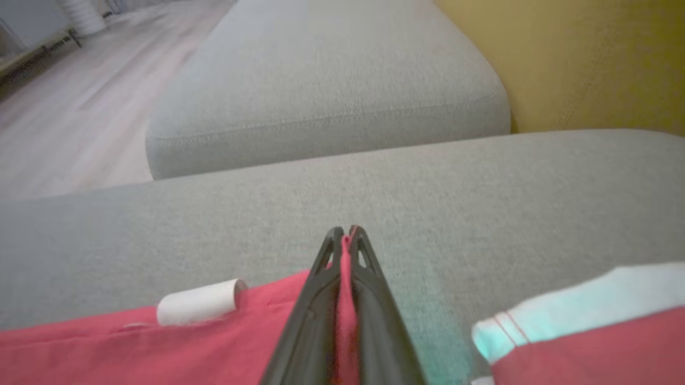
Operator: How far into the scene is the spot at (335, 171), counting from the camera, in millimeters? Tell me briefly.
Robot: Approximately 231 mm.
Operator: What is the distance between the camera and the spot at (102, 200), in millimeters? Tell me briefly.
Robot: 240 mm from the camera.
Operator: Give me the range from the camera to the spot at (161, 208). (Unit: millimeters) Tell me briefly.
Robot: That's 217 mm.
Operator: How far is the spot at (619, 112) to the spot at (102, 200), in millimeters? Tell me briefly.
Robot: Somewhere around 571 mm.
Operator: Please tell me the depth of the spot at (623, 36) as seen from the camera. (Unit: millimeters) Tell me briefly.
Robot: That's 253 mm.
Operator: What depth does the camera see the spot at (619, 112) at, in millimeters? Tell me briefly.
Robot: It's roughly 300 mm from the lens.
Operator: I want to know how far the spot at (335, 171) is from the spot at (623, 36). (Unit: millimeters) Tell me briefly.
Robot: approx 333 mm
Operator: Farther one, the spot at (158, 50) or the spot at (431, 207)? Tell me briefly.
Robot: The spot at (158, 50), I'd say.
